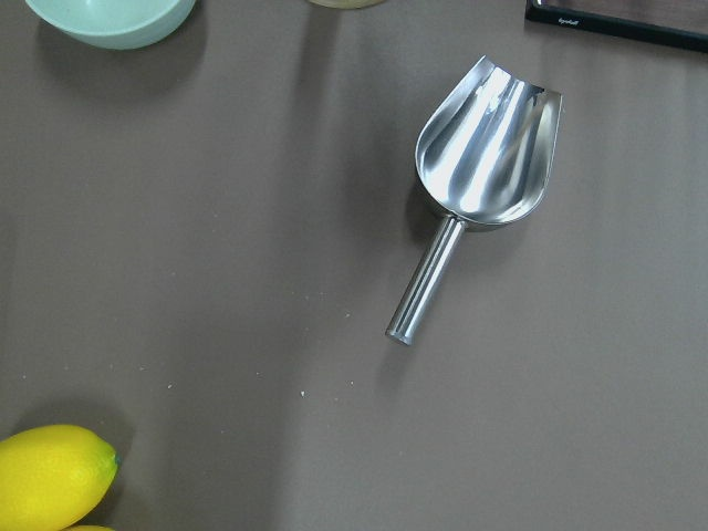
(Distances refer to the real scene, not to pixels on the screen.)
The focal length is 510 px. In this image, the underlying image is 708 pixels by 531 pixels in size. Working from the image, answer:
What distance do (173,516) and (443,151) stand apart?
0.324 m

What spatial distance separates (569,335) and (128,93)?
0.389 meters

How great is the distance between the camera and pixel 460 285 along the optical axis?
0.389 m

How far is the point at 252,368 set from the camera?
1.236ft

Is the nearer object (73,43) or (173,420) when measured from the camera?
(173,420)

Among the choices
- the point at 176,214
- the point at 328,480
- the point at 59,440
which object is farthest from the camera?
the point at 176,214

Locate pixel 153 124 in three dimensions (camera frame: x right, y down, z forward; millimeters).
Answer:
(-158, -109, 401)

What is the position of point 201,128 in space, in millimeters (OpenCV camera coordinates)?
(-120, -106, 401)

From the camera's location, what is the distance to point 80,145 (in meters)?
0.397

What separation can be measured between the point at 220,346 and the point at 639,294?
1.048 ft

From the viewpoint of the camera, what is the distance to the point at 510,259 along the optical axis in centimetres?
39.2

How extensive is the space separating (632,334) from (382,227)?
0.675 feet

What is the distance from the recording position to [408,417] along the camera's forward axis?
1.230 feet

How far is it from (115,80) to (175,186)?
0.101 meters

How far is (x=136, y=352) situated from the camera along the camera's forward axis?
1.235 feet

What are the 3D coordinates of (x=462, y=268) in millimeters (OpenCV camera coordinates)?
(82, 3, 391)

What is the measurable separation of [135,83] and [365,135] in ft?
0.614

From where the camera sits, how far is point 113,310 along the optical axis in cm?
38.0

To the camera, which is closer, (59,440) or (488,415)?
(59,440)

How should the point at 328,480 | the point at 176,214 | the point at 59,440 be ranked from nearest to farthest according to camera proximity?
1. the point at 59,440
2. the point at 328,480
3. the point at 176,214

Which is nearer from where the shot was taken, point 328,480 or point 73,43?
point 328,480

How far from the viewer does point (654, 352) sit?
15.16 inches

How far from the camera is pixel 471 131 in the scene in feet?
1.252
